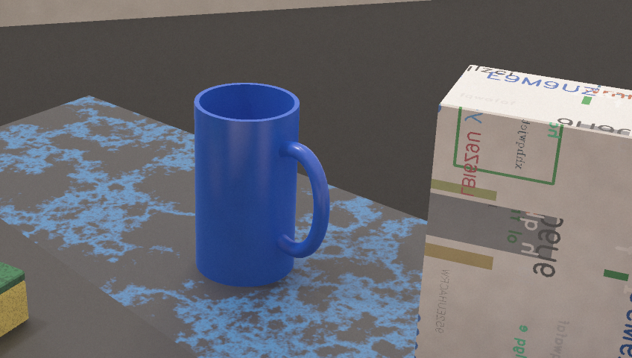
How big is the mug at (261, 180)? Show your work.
Real size ≈ 12.9 cm
Endpoints: (261, 83), (263, 284)
Apparent size = √((263 − 261)² + (284 − 83)²) = 201 px
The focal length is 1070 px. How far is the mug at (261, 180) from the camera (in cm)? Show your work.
Distance from the camera = focal length × real size / apparent size = 1070 × 12.9 / 201 = 68.7 cm
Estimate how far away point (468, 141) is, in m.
0.476
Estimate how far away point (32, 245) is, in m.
0.717
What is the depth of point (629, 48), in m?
3.711
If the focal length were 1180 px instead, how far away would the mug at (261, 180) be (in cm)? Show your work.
Distance from the camera = focal length × real size / apparent size = 1180 × 12.9 / 201 = 75.7 cm
